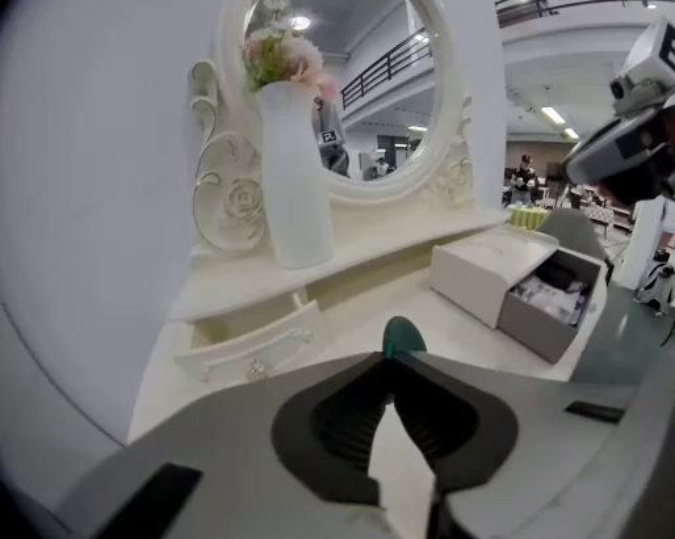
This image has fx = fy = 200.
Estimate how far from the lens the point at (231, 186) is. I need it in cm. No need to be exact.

29 cm

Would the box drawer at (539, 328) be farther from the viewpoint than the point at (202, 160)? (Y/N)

N

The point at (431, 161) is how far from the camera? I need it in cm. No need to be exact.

39 cm

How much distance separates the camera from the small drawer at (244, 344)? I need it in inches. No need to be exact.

8 in

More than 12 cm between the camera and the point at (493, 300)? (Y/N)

Y

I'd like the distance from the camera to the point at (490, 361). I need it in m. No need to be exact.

0.19 m

